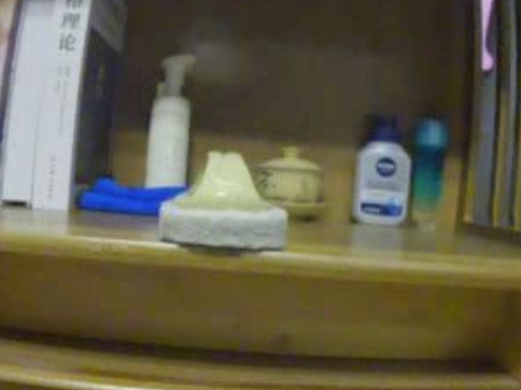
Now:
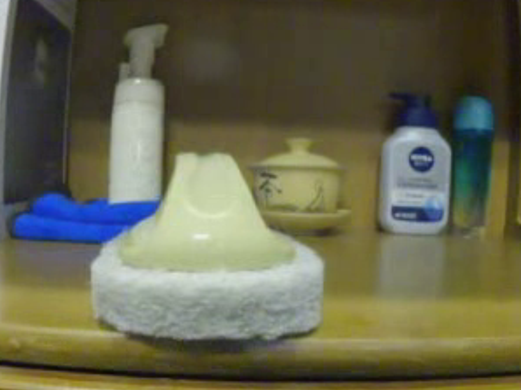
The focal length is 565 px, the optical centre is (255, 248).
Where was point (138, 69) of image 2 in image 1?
[172, 89]
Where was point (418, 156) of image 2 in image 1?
[384, 164]
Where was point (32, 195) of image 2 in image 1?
[92, 179]
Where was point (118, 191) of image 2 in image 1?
[153, 179]
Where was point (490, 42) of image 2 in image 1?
[450, 76]
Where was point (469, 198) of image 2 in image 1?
[424, 199]
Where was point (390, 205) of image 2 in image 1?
[360, 202]
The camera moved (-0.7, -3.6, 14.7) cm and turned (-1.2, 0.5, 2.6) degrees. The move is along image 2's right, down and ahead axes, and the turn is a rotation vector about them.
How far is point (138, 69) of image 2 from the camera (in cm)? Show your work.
Match in image 1: (172, 89)
Lens distortion: too large to triangulate
Estimated depth ≈ 45.6 cm
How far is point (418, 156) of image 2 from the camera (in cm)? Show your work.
Match in image 1: (384, 164)
Lens distortion: too large to triangulate
Estimated depth ≈ 46.0 cm
